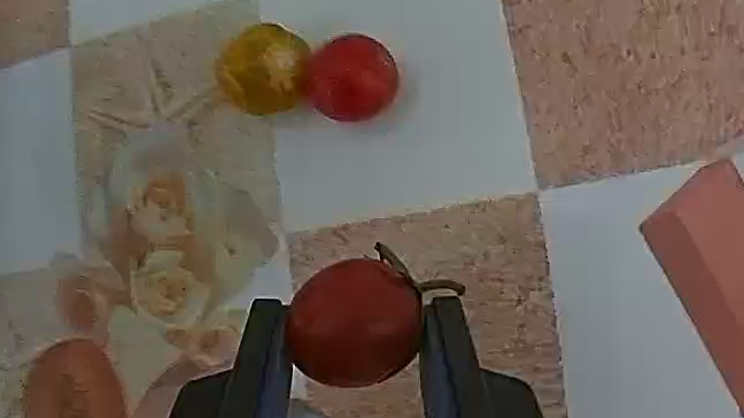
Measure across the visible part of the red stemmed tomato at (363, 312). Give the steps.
True size: about 2.4 cm
Opposite edges: (313, 381), (400, 263)
Apparent size = sqrt((400 - 313)^2 + (381 - 263)^2) = 147 px
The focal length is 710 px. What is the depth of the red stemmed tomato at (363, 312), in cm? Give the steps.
Distance from the camera = focal length * true size / apparent size = 710 * 2.4 / 147 = 11.6 cm
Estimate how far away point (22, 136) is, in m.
0.21
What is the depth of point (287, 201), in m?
0.18
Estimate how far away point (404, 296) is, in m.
0.11
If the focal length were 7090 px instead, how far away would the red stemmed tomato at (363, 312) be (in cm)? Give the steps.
Distance from the camera = focal length * true size / apparent size = 7090 * 2.4 / 147 = 115.8 cm
